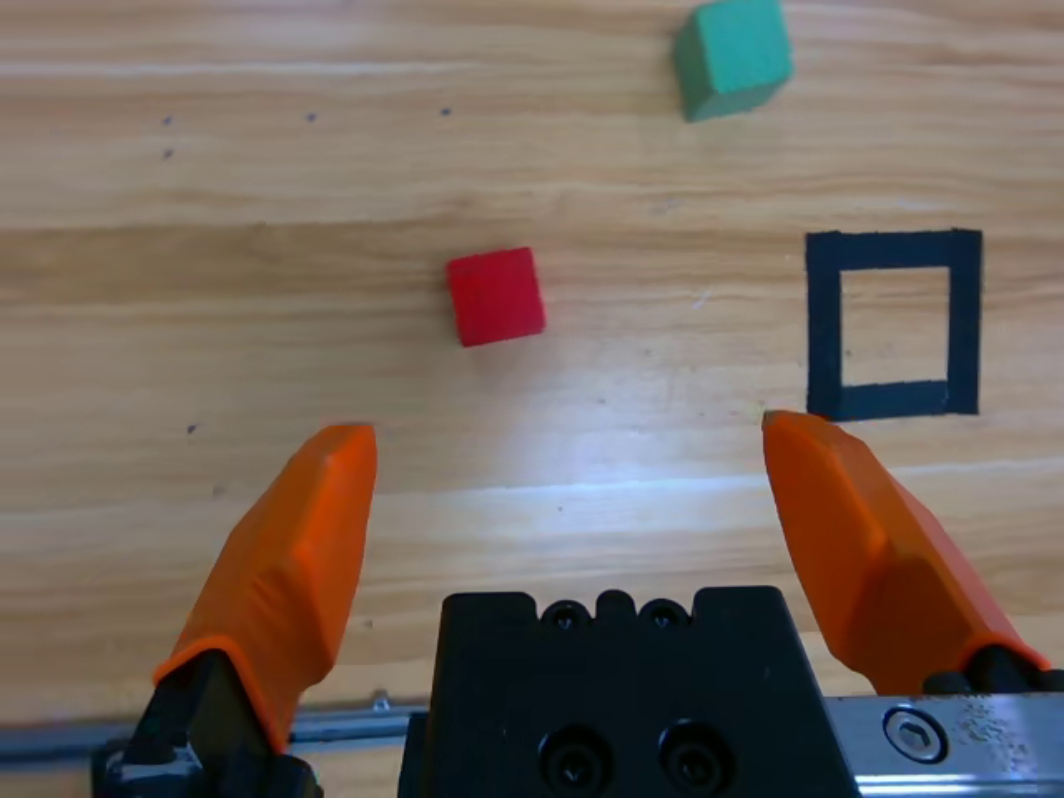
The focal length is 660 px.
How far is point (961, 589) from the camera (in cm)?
8.6
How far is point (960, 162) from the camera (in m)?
0.352
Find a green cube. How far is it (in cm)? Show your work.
Pixel: (733, 45)
Edges: (675, 67), (788, 45)
Size in the image = sqrt((788 - 675)**2 + (67 - 45)**2) = 115 px
True size ~ 5.4 cm
Depth = focal length * true size / size in the image = 660 * 5.4 / 115 = 31.0 cm
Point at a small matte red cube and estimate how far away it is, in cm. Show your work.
Pixel: (496, 300)
Edges: (488, 254), (504, 339)
Size in the image = sqrt((504 - 488)**2 + (339 - 254)**2) = 86 px
True size ~ 4.0 cm
Depth = focal length * true size / size in the image = 660 * 4.0 / 86 = 30.7 cm
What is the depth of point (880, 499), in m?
0.103
